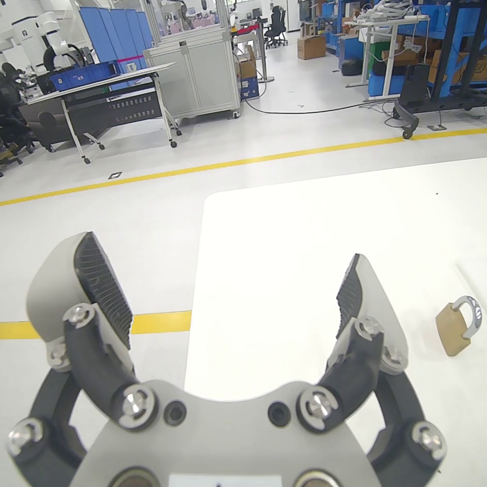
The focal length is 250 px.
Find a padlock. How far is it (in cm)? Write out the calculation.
Pixel: (458, 326)
Opposite edges: (449, 302), (469, 344)
Size in pixels = √((469 - 449)² + (344 - 302)²) = 47 px
Physical size ≈ 4.2 cm
Depth = focal length · physical size / size in pixels = 250 · 4.2 / 47 = 22.3 cm
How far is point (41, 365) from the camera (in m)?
1.050
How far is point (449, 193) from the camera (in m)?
0.401
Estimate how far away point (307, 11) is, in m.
4.981
